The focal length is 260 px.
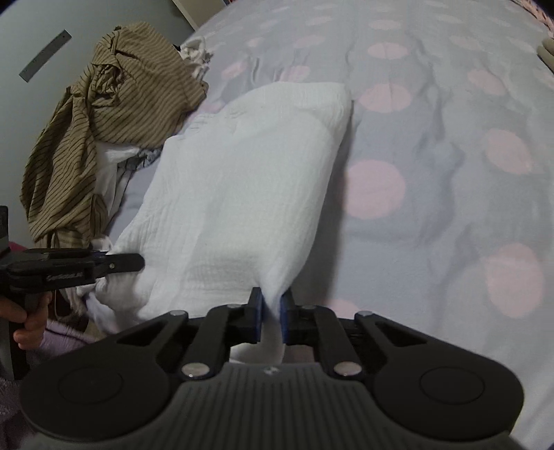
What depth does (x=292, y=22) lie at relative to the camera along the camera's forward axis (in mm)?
518

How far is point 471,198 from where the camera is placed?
0.184 m

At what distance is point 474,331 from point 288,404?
184 mm

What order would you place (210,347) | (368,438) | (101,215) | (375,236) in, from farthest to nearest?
(101,215), (375,236), (210,347), (368,438)

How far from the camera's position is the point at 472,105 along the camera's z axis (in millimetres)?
216

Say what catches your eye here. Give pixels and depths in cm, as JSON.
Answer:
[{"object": "bedsheet", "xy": [450, 173], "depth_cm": 20.1}]

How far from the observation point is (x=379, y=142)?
0.246 m

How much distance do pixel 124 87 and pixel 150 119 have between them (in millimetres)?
96

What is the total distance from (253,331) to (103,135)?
0.469 metres

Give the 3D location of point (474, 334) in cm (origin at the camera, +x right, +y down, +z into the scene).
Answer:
(15.3, 7.7, 14.3)

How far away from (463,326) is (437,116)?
22.4cm

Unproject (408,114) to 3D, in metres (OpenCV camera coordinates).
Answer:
(0.155, -0.139, 0.247)

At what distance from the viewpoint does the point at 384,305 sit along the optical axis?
18.4 cm

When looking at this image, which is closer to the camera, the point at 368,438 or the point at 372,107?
the point at 368,438

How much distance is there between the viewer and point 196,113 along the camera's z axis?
43.3 centimetres

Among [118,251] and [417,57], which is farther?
[417,57]

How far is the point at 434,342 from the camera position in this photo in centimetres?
6.1

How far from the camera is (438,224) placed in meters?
0.190
